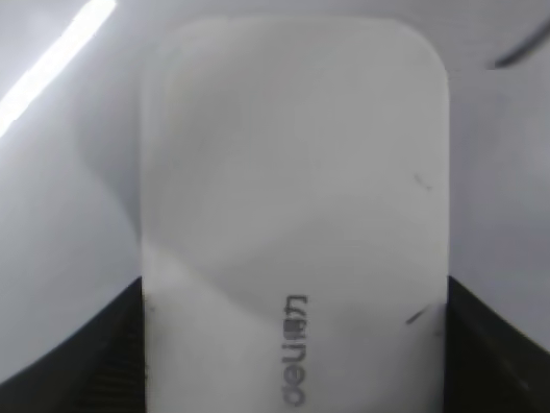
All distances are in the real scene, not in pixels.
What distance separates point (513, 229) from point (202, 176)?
0.09 metres

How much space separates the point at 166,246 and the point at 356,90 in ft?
0.15

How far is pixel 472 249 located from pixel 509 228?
0.01 m

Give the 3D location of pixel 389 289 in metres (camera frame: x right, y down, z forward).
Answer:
(0.022, 0.016, 0.098)

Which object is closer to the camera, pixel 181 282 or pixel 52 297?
pixel 181 282

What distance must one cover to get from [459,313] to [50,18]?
126mm

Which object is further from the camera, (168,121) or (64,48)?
(64,48)

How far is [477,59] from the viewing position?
5.06 inches

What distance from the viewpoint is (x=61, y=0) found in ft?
0.45

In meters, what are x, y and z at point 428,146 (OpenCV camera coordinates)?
(0.029, -0.011, 0.095)

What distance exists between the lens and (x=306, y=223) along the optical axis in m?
0.10

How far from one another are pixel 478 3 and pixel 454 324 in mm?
81

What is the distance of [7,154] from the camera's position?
14.8 cm

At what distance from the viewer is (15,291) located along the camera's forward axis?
0.511 feet

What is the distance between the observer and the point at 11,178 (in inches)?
5.89

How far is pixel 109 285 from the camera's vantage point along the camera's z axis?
5.97 inches

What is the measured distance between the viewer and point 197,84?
0.10 metres

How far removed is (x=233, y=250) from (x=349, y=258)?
22 mm

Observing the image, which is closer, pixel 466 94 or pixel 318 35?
pixel 318 35

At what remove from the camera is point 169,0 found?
5.30 inches

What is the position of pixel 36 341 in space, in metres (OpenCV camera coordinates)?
(-0.071, 0.040, 0.158)
